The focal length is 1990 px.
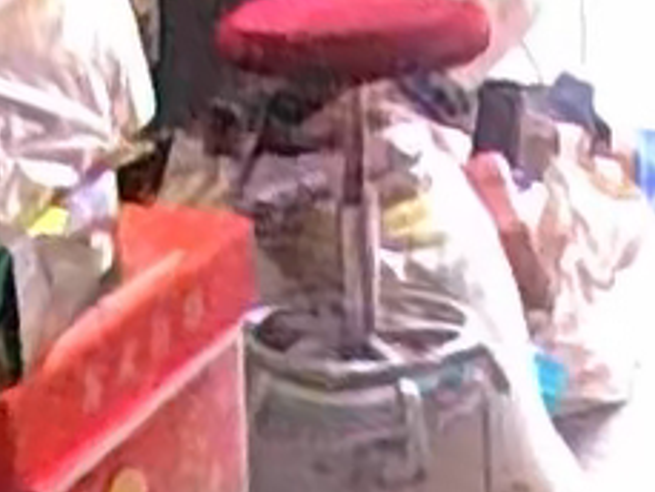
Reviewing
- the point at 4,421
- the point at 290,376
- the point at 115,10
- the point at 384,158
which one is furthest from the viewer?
the point at 384,158

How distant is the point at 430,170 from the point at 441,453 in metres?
0.465

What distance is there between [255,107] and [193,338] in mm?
830

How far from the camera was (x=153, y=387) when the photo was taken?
1.799 meters

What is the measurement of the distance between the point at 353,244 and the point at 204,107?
30.3 centimetres

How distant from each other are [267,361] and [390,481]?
0.341m

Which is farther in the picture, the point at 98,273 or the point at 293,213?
the point at 293,213

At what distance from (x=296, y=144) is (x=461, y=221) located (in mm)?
327

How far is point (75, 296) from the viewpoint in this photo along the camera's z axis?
5.789 ft

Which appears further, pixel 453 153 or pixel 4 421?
pixel 453 153

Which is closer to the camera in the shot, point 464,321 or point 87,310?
point 87,310

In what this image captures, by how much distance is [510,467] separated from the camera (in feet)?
8.808

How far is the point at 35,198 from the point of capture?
1699 millimetres

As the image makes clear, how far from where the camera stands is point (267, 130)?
2631mm

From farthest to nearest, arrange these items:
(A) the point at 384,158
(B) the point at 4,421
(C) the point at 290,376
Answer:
(A) the point at 384,158 > (C) the point at 290,376 > (B) the point at 4,421

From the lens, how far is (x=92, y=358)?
1.782 metres

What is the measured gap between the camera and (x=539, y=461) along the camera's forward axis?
265.0 centimetres

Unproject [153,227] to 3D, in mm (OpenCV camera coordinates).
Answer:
(-177, -19, 2019)

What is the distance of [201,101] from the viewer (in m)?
2.735

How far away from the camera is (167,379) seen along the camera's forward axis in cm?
182.0

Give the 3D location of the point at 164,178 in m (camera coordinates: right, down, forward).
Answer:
(-0.237, -0.098, 2.890)

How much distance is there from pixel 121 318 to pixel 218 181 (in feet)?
3.221

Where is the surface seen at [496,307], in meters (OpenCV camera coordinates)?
(0.238, 0.087, 2.837)
